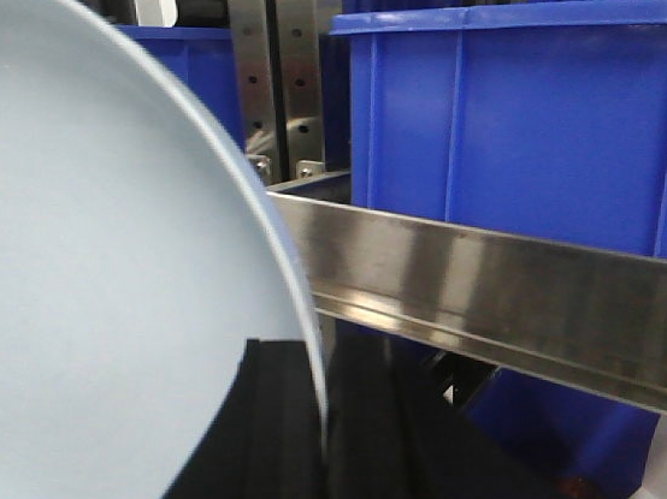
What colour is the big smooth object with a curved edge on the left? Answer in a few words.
White or pale grey
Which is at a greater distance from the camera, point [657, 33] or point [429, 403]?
Point [657, 33].
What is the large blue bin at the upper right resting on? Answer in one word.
Shelf
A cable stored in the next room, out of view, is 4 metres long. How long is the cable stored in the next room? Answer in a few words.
4 metres
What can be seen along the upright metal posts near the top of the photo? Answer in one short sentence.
The posts have small dark holes in them.
